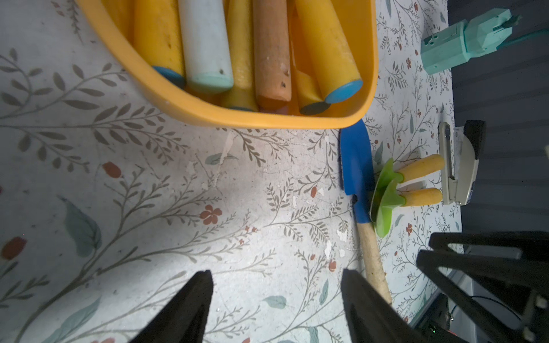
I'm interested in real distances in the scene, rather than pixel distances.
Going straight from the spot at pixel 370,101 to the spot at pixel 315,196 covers 9.3 cm.
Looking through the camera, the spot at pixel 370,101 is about 13.1 cm away.
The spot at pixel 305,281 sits 18.1 cm from the camera.
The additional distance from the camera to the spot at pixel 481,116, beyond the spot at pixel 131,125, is 32.9 cm.
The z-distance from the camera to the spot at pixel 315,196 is 19.1 cm.
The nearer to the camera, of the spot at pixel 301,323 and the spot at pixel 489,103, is the spot at pixel 301,323.
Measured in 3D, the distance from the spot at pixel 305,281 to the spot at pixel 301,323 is 3.6 cm.
